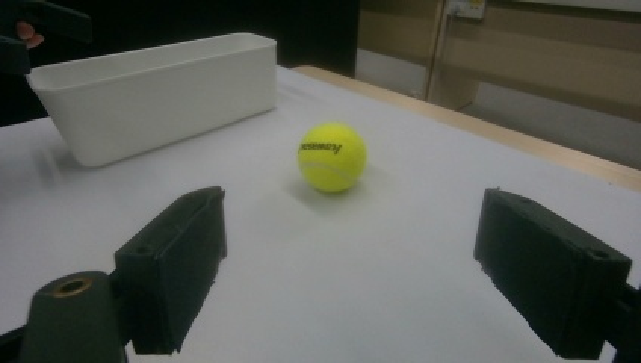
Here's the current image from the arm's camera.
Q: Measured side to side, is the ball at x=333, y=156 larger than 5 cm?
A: Yes
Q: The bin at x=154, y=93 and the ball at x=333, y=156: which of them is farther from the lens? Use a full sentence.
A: Ranking the bin at x=154, y=93 and the ball at x=333, y=156 by depth, the farther comes out as the bin.
